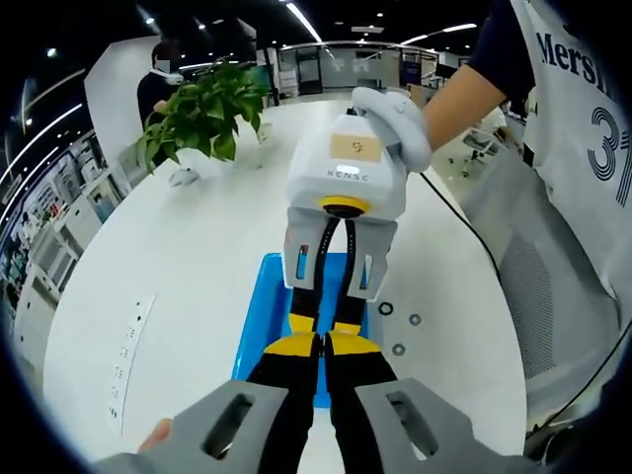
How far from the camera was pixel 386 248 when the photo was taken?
0.501 feet

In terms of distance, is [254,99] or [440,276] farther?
[254,99]

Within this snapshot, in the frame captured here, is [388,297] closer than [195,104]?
Yes

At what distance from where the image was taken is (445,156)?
237.2cm

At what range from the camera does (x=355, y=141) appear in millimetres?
97

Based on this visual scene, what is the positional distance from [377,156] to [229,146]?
18.16 inches

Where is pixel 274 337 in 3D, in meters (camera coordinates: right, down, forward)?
(-0.054, 0.117, 0.222)

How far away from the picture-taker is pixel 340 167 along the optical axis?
0.310 feet

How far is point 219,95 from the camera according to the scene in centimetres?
34.6

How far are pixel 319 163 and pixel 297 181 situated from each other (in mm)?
14

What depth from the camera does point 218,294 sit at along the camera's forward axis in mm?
272

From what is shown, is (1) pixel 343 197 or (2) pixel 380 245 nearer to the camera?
(1) pixel 343 197

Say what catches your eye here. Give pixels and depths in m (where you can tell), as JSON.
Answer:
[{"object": "power strip", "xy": [129, 347]}, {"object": "potted plant", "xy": [202, 114], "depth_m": 0.352}]

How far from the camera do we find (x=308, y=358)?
0.08 metres

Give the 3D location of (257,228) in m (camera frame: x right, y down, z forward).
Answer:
(-0.115, -0.017, 0.368)

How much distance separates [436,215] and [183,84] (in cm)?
70.4

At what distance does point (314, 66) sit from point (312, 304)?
696.9 centimetres

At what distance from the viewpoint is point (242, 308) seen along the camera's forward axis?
0.840ft
